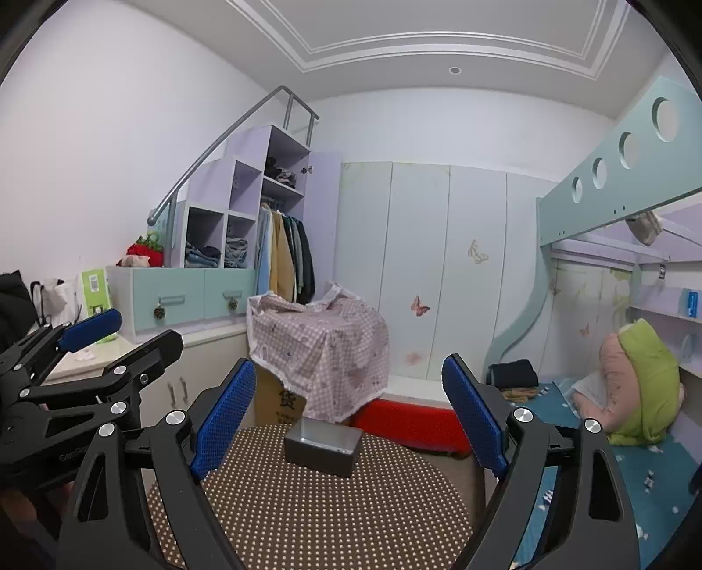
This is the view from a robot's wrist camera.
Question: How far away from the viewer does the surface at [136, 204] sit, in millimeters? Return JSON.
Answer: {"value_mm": 1000}

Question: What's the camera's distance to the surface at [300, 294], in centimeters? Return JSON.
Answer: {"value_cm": 176.5}

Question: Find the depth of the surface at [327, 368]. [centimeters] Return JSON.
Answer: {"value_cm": 113.0}

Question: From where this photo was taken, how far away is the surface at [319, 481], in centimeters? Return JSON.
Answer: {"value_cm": 43.0}

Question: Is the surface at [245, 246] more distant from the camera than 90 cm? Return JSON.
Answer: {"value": true}

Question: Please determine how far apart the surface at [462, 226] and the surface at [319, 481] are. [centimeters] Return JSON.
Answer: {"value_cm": 164.3}

